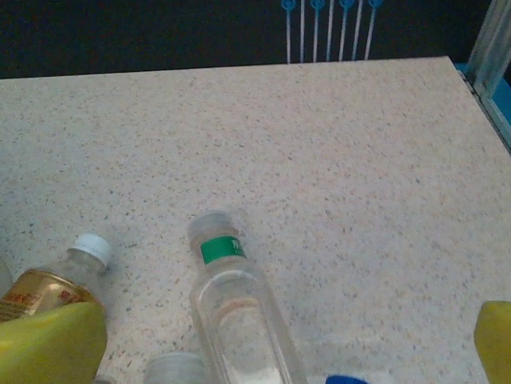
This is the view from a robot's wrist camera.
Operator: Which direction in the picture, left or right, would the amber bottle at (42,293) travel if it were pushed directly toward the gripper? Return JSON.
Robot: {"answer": "right"}
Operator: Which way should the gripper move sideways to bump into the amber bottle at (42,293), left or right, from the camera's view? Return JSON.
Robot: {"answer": "left"}
